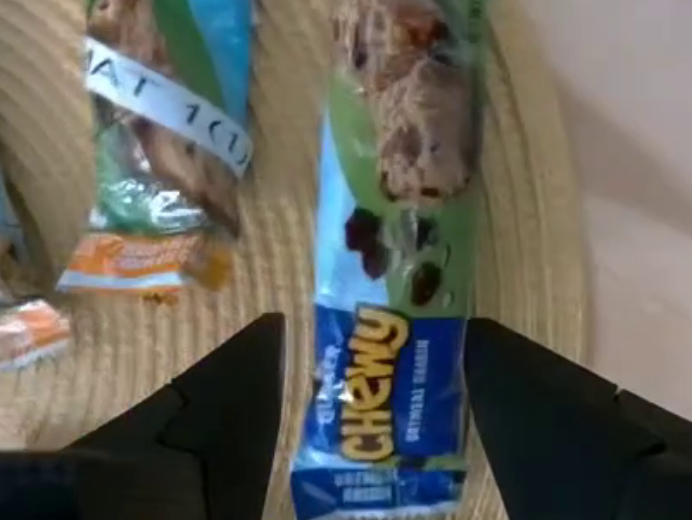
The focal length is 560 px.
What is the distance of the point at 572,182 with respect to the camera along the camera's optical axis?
12.9 centimetres

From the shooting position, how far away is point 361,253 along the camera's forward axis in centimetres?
11.9

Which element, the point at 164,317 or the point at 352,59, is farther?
the point at 164,317

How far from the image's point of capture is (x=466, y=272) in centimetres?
12.1

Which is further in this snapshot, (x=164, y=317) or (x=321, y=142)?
(x=164, y=317)

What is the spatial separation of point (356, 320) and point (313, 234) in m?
0.028

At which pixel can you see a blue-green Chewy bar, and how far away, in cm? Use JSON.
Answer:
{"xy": [394, 279], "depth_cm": 11.9}

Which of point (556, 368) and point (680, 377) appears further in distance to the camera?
point (680, 377)

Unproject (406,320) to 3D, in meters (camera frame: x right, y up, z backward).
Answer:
(0.013, -0.013, -0.120)

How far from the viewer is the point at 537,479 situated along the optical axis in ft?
0.258

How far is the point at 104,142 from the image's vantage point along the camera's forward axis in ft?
0.407

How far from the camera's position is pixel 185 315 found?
14.3cm

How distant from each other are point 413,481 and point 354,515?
0.052ft

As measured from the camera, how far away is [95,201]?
144 mm

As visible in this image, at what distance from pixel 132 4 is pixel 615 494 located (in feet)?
0.405

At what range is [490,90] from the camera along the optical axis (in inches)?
5.05

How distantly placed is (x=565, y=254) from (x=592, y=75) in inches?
1.63

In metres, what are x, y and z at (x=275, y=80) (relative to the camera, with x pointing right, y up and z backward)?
(-0.017, 0.043, -0.134)
